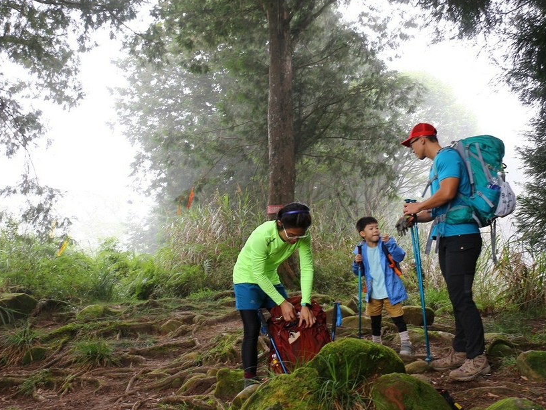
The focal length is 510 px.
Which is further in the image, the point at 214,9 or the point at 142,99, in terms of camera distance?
the point at 142,99

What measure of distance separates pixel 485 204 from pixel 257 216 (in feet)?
25.7

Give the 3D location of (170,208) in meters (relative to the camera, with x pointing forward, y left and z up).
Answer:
(25.86, 5.24, -0.15)

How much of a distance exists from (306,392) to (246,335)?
48.6 inches

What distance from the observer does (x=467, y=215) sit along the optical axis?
3.58 m

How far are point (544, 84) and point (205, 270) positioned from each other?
22.3 feet

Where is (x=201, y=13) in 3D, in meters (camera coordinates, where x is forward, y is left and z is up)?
(10.29, 1.44, 3.87)

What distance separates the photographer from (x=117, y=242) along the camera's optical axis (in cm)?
1219

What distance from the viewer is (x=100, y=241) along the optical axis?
12191mm

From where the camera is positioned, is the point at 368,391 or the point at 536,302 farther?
the point at 536,302

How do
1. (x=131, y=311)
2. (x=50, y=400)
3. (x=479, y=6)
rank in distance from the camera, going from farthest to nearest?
(x=131, y=311) > (x=479, y=6) > (x=50, y=400)

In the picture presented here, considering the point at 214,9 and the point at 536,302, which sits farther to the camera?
the point at 214,9

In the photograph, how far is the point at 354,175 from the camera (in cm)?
1564

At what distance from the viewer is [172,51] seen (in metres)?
11.9

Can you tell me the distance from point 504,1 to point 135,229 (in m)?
35.9

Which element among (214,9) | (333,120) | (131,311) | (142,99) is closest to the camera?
(131,311)

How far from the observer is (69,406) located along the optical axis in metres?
4.95

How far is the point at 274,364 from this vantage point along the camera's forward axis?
12.6 ft

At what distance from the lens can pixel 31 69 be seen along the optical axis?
12135 millimetres

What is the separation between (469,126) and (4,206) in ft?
139

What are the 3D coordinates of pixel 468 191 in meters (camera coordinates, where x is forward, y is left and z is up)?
(3.60, -1.38, 0.10)

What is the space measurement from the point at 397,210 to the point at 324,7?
85.1 ft

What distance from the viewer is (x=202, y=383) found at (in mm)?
4749
